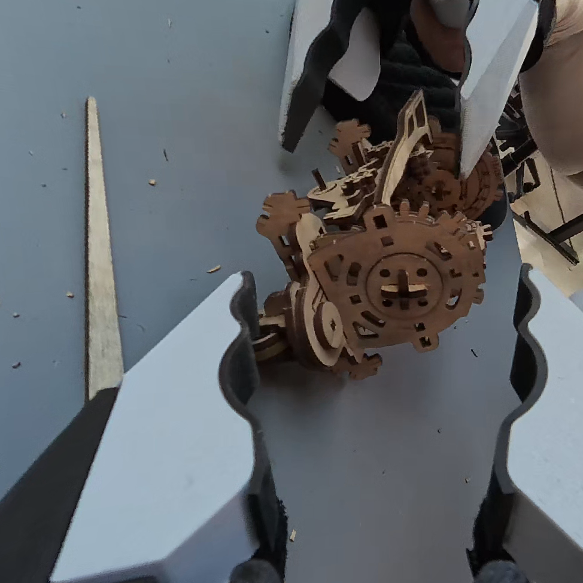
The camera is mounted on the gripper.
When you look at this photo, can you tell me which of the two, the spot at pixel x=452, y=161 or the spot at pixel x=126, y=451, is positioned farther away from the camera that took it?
the spot at pixel x=452, y=161
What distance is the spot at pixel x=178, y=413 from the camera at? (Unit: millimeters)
around 89 mm
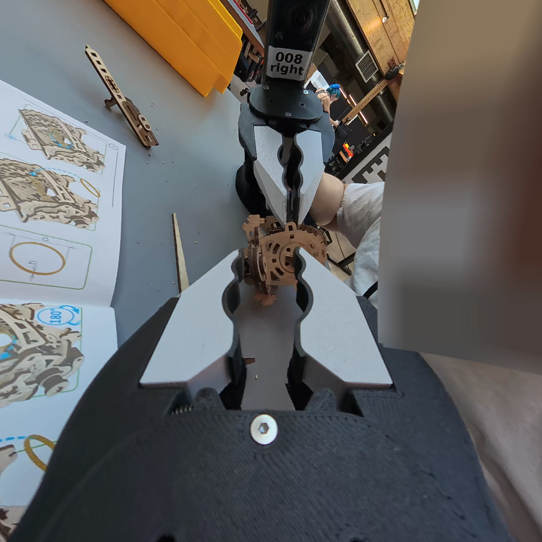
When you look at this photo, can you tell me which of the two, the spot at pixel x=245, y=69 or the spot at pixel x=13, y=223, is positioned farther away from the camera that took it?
the spot at pixel x=245, y=69
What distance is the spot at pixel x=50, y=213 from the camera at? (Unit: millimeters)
around 121 mm
